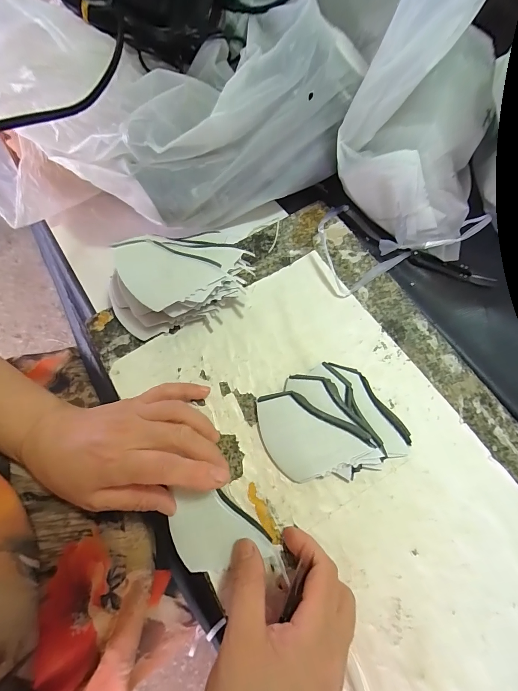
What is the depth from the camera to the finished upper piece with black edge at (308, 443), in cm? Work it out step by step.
Edges: (261, 440), (369, 440)
Real size across the view: about 9.3 cm
Size in the image = 369 - 261 = 108 px
Focal length: about 310 px
Depth = focal length * real size / size in the image = 310 * 9.3 / 108 = 26.7 cm
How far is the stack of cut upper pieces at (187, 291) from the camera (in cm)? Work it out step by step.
Edges: (108, 287), (243, 286)
Real size across the view: about 13.1 cm
Size in the image = sqrt((243 - 108)^2 + (287 - 286)^2) = 135 px
Depth = focal length * real size / size in the image = 310 * 13.1 / 135 = 30.1 cm
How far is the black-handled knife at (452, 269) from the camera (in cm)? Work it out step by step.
Edges: (410, 256), (496, 283)
Real size across the view: about 10.4 cm
Size in the image = sqrt((496 - 410)^2 + (283 - 256)^2) = 90 px
Depth = focal length * real size / size in the image = 310 * 10.4 / 90 = 35.8 cm
